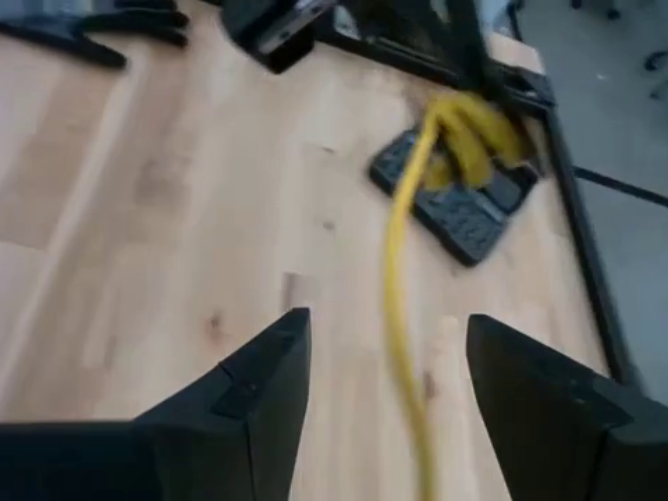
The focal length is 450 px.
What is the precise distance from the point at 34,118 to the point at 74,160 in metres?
0.052

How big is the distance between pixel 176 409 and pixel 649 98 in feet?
10.908

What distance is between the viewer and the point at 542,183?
585mm

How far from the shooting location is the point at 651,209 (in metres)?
2.068

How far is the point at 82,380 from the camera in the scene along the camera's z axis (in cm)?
30.6

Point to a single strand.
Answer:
(394, 280)

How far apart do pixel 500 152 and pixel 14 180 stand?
35.7 cm

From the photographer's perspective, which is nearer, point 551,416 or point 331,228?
point 551,416

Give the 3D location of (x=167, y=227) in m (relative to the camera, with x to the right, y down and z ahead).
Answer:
(-0.137, -0.019, 0.378)

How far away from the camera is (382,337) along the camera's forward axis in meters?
0.397

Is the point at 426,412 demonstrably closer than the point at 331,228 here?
Yes

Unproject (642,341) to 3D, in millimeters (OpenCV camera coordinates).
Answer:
(1153, 341, 1631)

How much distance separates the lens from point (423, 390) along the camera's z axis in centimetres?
38.7

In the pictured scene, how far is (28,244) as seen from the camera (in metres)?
0.335

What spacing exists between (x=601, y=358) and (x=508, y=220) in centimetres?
17.9

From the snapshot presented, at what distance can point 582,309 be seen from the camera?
0.501m

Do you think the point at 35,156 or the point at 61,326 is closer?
the point at 61,326

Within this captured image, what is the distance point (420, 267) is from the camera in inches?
17.66
